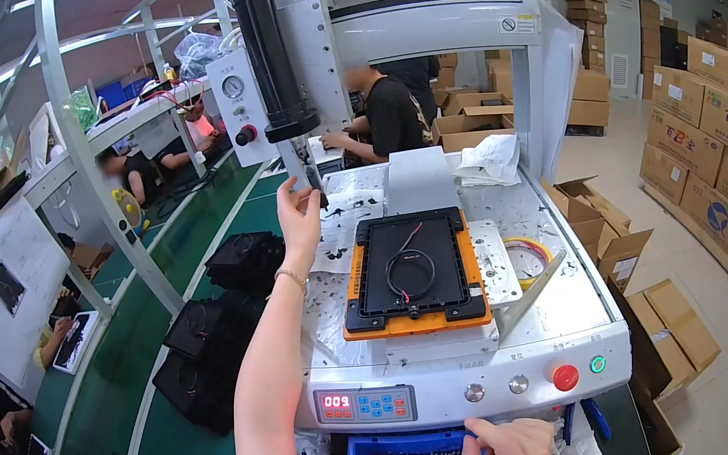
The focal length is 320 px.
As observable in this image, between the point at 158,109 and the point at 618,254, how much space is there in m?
1.575

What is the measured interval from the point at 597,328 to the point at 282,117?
19.12 inches

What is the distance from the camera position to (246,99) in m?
0.532

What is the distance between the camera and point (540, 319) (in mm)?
311

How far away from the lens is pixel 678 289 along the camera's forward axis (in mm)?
810

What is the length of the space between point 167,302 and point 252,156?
0.504 m

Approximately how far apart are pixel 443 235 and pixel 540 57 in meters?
0.391

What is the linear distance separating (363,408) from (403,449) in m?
0.125

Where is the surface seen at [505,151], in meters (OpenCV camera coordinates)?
(0.294, -0.166, 0.604)

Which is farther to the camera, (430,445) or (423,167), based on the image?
(423,167)

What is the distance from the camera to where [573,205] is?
0.976 m

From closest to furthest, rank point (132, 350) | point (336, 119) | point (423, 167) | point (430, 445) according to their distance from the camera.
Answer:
point (430, 445), point (336, 119), point (423, 167), point (132, 350)

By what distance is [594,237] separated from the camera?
0.813 m

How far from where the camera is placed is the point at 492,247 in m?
0.370

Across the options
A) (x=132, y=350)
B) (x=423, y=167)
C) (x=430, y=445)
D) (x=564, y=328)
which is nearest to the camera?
(x=564, y=328)

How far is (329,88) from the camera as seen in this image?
0.432 m

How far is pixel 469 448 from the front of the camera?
218mm

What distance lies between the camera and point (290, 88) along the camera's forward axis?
392 mm

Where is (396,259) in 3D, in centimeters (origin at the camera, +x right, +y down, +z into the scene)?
(3.9, 3.8, 37.1)

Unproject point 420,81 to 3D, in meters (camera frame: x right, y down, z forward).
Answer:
(0.390, -1.076, 2.101)

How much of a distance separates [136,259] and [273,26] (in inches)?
24.86

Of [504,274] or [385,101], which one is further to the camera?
[385,101]

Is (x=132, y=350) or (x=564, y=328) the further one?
(x=132, y=350)
